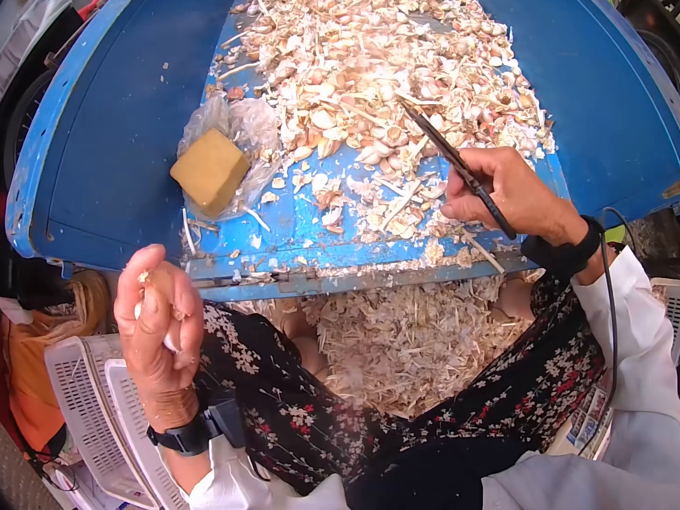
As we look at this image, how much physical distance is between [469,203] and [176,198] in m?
0.371

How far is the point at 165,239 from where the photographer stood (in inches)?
12.38

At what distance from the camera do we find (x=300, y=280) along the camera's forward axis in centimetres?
33.1

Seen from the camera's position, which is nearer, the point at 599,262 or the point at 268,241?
the point at 599,262

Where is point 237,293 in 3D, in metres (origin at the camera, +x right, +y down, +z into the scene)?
(-0.130, 0.049, 0.337)

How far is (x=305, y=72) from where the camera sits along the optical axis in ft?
1.161

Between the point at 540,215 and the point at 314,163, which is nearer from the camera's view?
the point at 540,215

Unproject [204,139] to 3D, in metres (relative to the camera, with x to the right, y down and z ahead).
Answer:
(-0.190, -0.157, 0.334)

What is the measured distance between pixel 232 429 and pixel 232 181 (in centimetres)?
29.5

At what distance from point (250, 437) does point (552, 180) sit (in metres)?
0.556

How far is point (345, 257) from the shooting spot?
33.6 centimetres

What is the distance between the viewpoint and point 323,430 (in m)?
0.313

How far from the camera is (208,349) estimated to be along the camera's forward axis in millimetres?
266

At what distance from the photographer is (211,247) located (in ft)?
1.153

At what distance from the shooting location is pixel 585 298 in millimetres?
214

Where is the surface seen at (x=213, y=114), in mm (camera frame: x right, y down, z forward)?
(-182, -196, 334)

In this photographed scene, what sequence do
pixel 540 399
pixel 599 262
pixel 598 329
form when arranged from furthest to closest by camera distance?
pixel 540 399 > pixel 598 329 > pixel 599 262

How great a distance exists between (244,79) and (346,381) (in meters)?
0.675

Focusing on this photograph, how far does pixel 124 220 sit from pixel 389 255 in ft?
1.024

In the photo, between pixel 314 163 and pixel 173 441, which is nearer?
pixel 173 441

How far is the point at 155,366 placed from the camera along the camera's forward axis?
160 millimetres

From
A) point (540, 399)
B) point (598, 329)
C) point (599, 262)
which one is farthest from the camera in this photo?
point (540, 399)

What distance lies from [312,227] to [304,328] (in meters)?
0.353
